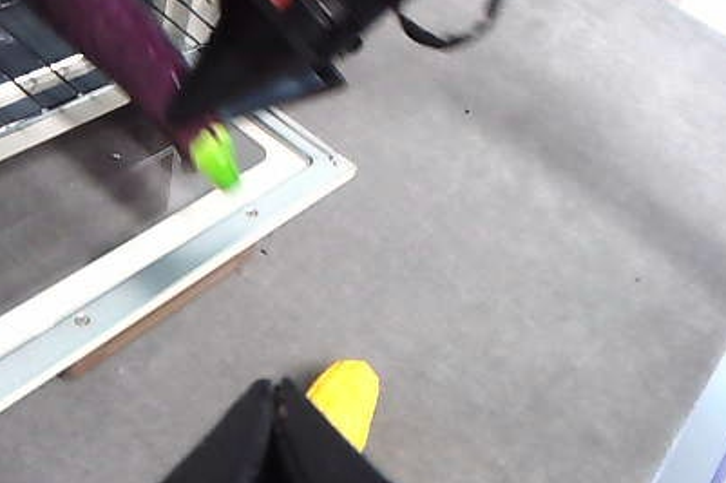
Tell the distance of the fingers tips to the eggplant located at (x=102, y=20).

13.9 in

